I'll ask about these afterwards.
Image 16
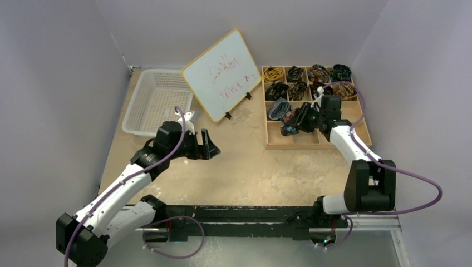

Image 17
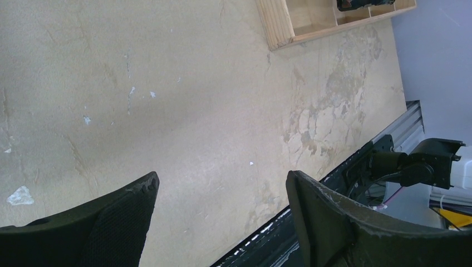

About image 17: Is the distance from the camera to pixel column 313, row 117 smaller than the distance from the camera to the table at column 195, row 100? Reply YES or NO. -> NO.
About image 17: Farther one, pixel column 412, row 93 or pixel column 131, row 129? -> Pixel column 412, row 93.
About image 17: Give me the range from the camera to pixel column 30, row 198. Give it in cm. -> 21.2 centimeters.
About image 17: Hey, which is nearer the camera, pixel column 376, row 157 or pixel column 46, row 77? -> Pixel column 46, row 77.
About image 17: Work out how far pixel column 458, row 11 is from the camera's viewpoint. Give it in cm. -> 52.3 centimeters.
